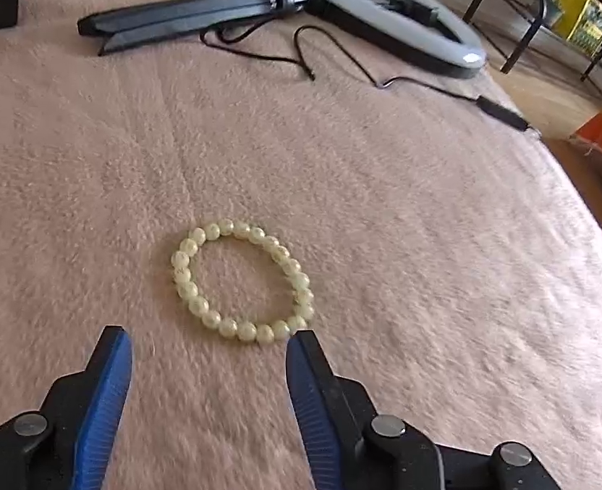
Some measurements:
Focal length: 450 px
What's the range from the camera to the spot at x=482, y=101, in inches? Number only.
16.1
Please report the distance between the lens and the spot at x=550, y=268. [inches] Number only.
11.8
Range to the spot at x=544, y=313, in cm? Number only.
26.8
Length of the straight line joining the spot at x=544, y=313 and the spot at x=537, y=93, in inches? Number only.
69.8
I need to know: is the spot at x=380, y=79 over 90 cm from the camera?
no
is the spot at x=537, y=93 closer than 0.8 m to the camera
no
